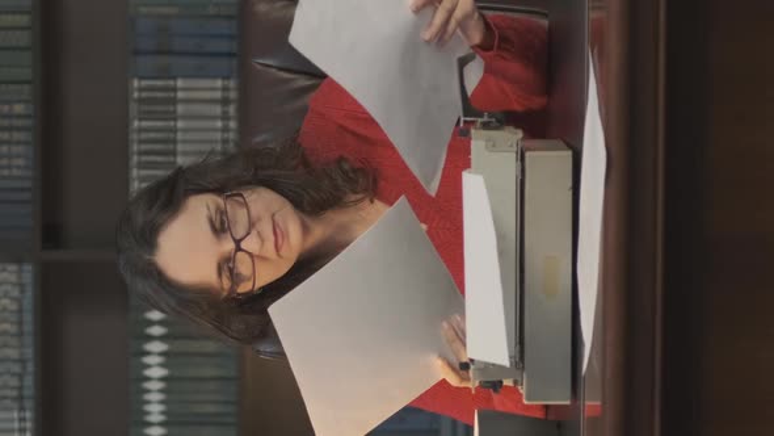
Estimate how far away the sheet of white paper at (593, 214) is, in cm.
282.8
